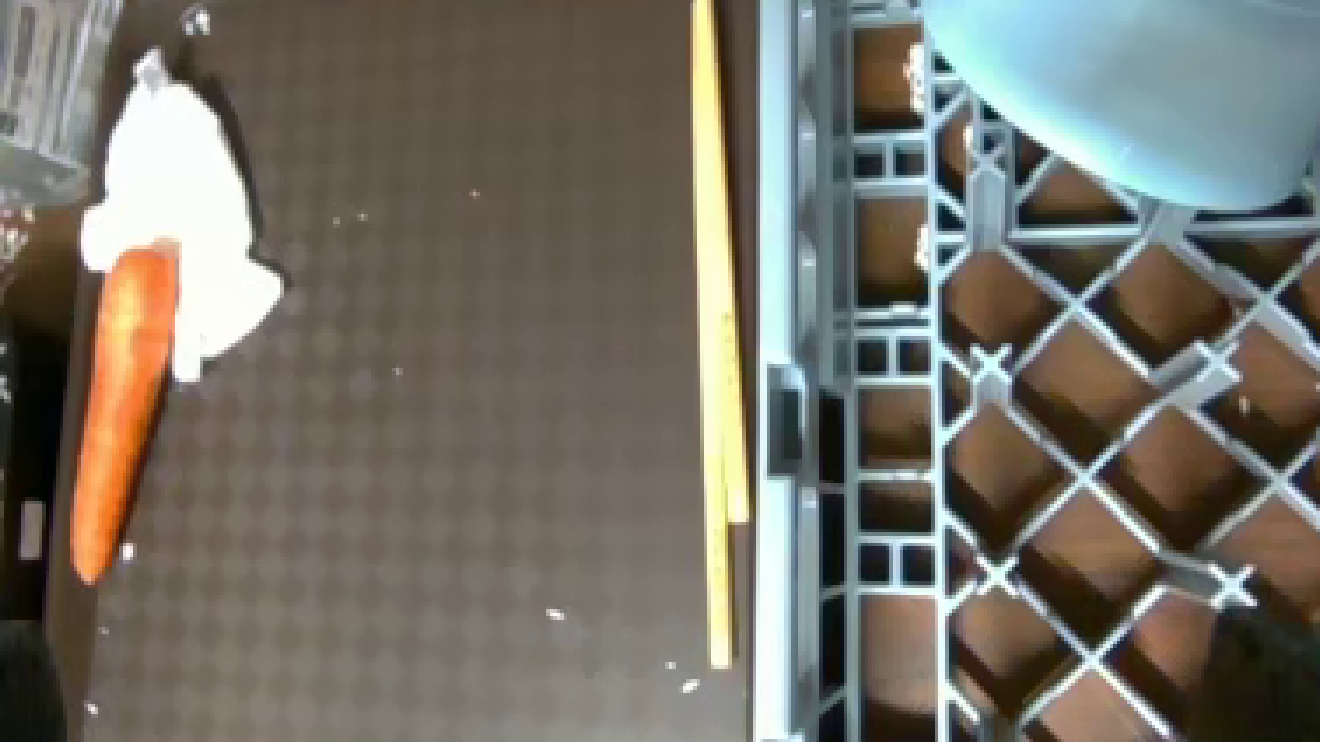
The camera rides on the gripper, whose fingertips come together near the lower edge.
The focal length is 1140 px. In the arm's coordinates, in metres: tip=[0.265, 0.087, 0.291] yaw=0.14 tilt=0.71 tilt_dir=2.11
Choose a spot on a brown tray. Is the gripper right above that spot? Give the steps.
Brown tray: at (407, 722)
Going straight down, the gripper lands at: (903, 592)
Gap right in the image ~ -0.180 m
Gap up in the image ~ -0.051 m
Image right, in the arm's axes = (cos(yaw), sin(yaw)) = (cos(0.14), sin(0.14)) = (0.990, 0.140)
Image up, in the arm's axes = (-sin(yaw), cos(yaw)) = (-0.140, 0.990)
Move = gap right * image right + gap up * image up = -0.180 * (0.990, 0.140) + (-0.051) * (-0.140, 0.990) = (-0.171, -0.076) m
Target = tip + move = (0.265, 0.087) + (-0.171, -0.076) = (0.094, 0.011) m
Length of the move = sqrt((-0.171)**2 + (-0.076)**2) = 0.187 m
Lined up (within 0.02 m)? 0.187 >= 0.02, so no
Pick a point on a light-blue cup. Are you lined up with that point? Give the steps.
Light-blue cup: at (1146, 8)
Going straight down, the gripper lands at: (903, 592)
Gap right in the image ~ 0.070 m
Gap up in the image ~ 0.138 m
Image right, in the arm's axes = (cos(yaw), sin(yaw)) = (cos(0.14), sin(0.14)) = (0.990, 0.140)
Image up, in the arm's axes = (-sin(yaw), cos(yaw)) = (-0.140, 0.990)
Move = gap right * image right + gap up * image up = 0.070 * (0.990, 0.140) + 0.138 * (-0.140, 0.990) = (0.050, 0.146) m
Target = tip + move = (0.265, 0.087) + (0.050, 0.146) = (0.315, 0.233) m
Length of the move = sqrt(0.050**2 + 0.146**2) = 0.154 m
Lined up (within 0.02 m)? 0.154 >= 0.02, so no
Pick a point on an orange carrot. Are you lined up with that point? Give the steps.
Orange carrot: at (145, 278)
Going straight down, the gripper lands at: (903, 592)
Gap right in the image ~ -0.293 m
Gap up in the image ~ 0.116 m
Image right, in the arm's axes = (cos(yaw), sin(yaw)) = (cos(0.14), sin(0.14)) = (0.990, 0.140)
Image up, in the arm's axes = (-sin(yaw), cos(yaw)) = (-0.140, 0.990)
Move = gap right * image right + gap up * image up = -0.293 * (0.990, 0.140) + 0.116 * (-0.140, 0.990) = (-0.306, 0.074) m
Target = tip + move = (0.265, 0.087) + (-0.306, 0.074) = (-0.041, 0.161) m
Length of the move = sqrt((-0.306)**2 + 0.074**2) = 0.315 m
Lined up (within 0.02 m)? 0.315 >= 0.02, so no
